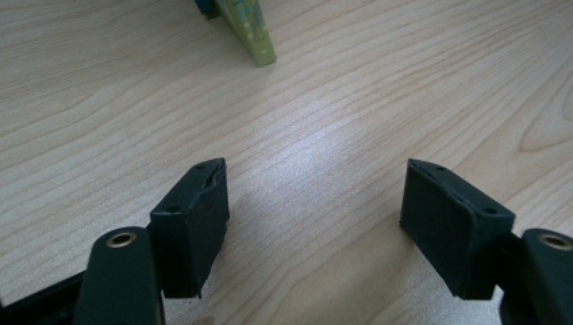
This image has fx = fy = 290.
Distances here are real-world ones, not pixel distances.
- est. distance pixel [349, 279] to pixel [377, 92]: 84 mm.
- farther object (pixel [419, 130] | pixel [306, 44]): Pixel [306, 44].
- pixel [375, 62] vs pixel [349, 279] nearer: Pixel [349, 279].
